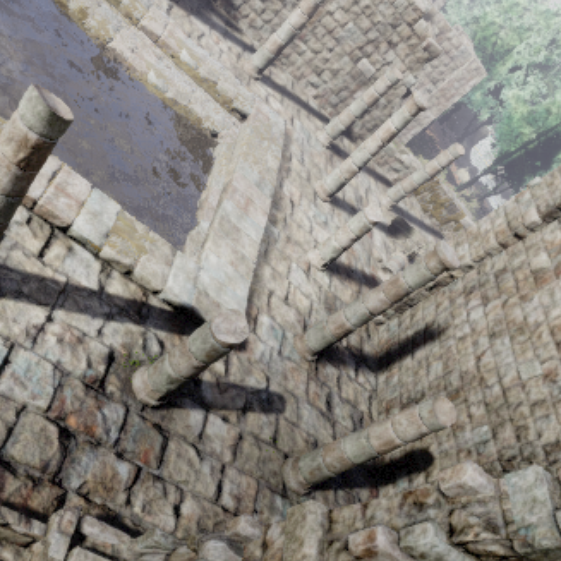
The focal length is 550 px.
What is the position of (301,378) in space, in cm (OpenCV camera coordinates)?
(44, 227, 1228)

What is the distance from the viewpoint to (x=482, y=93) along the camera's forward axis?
140 ft

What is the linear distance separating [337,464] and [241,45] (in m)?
15.9

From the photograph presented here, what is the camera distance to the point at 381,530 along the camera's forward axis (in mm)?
4882

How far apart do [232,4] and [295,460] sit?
16.9m

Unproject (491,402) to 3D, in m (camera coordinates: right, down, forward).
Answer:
(4.41, 2.63, 11.65)

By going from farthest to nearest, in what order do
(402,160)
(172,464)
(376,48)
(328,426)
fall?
1. (402,160)
2. (376,48)
3. (328,426)
4. (172,464)

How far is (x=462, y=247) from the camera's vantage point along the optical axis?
15.0 metres

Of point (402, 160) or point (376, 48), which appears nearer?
point (376, 48)

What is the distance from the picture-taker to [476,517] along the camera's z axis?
4805 mm

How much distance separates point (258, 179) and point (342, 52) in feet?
29.6

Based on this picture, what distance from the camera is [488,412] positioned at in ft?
37.9

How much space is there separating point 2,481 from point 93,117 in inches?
337

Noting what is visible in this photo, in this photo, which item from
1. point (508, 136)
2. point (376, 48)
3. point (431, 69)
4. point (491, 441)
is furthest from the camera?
point (508, 136)

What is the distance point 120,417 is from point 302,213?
9822 millimetres

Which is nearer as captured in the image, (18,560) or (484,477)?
(484,477)

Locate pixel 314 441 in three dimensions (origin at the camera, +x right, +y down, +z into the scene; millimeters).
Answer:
(712, 3460, 11352)

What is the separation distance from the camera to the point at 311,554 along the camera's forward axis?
521 cm

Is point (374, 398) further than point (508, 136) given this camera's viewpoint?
No

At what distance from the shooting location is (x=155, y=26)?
16.0 m

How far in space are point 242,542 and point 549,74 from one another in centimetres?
5695

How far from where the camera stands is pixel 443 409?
8.67 m

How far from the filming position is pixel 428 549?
4735 millimetres
